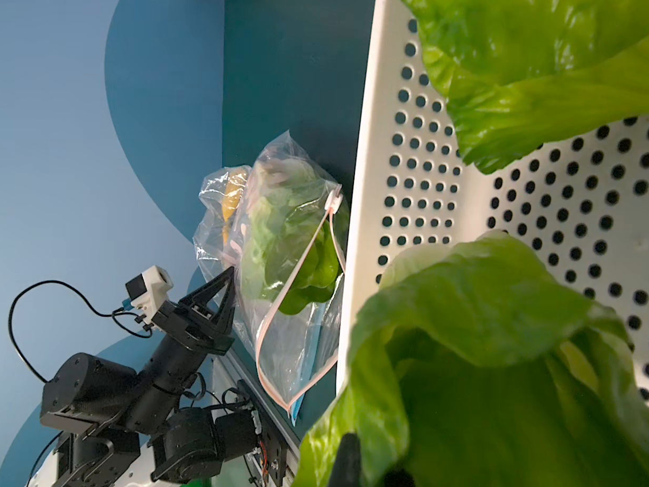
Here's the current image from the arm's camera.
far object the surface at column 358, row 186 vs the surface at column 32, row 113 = the surface at column 32, row 113
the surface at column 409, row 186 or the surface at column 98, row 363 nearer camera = the surface at column 409, row 186
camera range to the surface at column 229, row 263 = 485 millimetres
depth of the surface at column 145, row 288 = 479 millimetres
